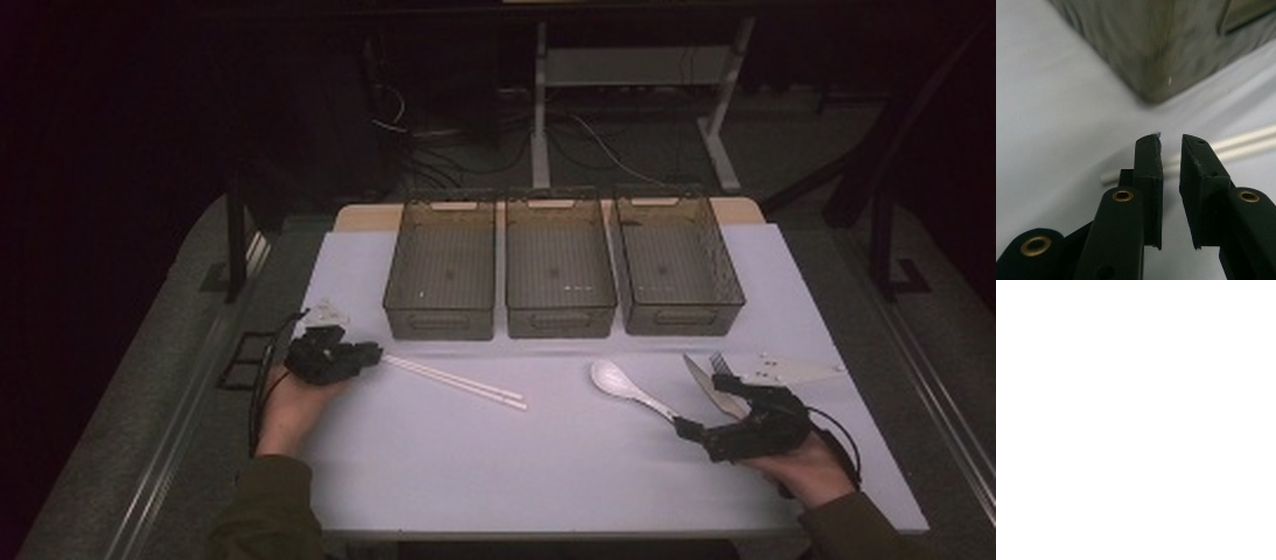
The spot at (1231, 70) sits sixteen centimetres from the camera.
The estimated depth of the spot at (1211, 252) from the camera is eleven centimetres.
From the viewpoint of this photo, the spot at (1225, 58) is fourteen centimetres away.
